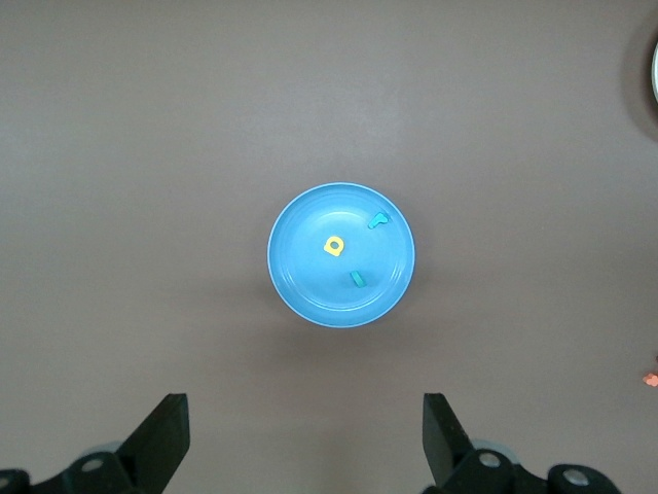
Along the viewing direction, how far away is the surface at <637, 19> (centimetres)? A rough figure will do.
51 centimetres.
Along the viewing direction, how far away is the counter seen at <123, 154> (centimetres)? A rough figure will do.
54 centimetres.
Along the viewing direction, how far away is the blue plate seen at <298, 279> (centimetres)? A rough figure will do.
55 centimetres.
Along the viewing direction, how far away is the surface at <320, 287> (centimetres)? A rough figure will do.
56 centimetres.
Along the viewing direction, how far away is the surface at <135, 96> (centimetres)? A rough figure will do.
53 centimetres.
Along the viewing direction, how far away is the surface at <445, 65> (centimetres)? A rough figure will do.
52 centimetres.
